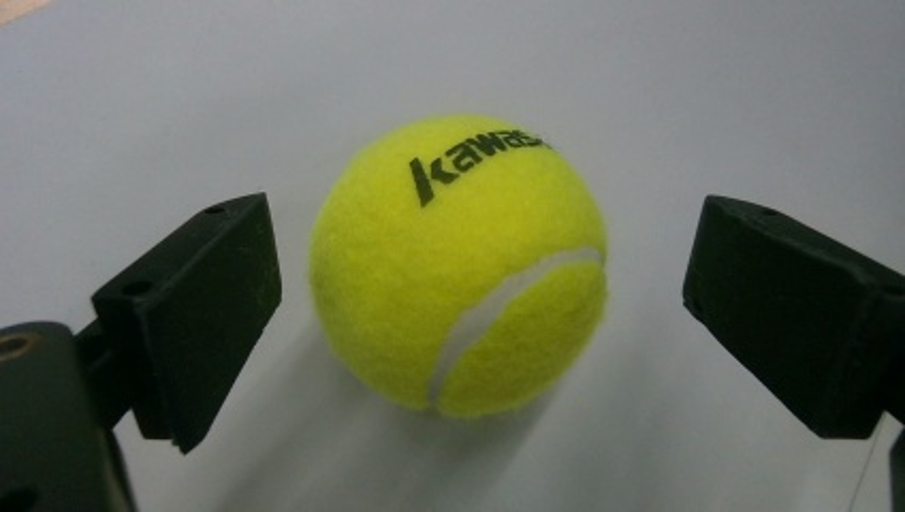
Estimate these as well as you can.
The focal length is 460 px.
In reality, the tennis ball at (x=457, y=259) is 57 millimeters wide.
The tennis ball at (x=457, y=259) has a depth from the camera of 77 millimeters.
